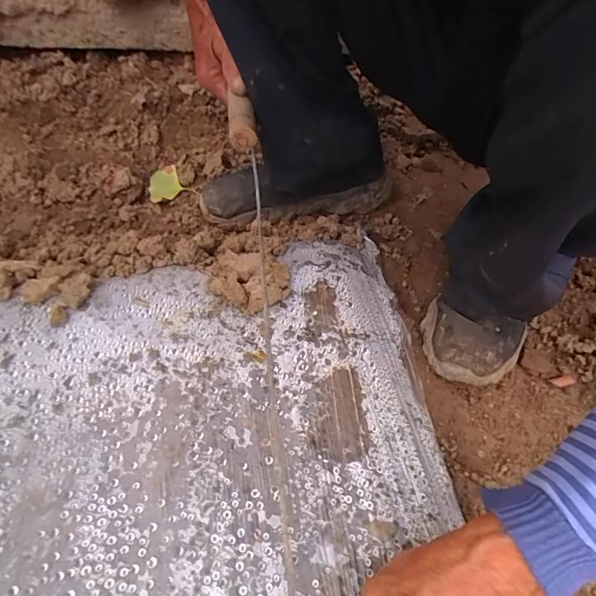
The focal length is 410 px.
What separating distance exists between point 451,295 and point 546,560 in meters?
0.286

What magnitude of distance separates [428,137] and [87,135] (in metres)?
0.556

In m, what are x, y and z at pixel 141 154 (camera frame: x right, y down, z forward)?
(-0.249, -0.228, 0.658)

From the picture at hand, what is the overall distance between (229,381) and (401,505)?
172 mm

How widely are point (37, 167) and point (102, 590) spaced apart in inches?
23.41

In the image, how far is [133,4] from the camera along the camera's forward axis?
0.632 m

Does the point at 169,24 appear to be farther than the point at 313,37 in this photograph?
Yes

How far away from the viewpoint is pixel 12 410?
0.332 m

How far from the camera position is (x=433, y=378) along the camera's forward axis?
44.2 cm

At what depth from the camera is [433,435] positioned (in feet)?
1.260

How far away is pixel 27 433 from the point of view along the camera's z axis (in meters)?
0.324

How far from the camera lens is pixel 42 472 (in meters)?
0.309

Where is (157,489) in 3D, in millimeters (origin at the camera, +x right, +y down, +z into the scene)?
(-106, 144, 311)

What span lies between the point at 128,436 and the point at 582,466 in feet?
1.029

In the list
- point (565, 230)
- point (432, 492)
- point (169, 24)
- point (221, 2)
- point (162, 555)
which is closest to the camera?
point (565, 230)

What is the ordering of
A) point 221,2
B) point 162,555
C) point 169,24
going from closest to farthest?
point 162,555 → point 221,2 → point 169,24

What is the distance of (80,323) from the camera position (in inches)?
15.16

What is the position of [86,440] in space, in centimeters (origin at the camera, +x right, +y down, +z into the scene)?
(-16.7, 11.2, 32.7)

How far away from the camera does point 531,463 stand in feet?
1.357

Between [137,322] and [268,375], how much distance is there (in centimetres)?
13.6

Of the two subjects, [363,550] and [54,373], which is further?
[54,373]

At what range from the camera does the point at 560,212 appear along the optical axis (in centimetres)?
21.7

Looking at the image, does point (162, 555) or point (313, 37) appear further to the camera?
point (313, 37)
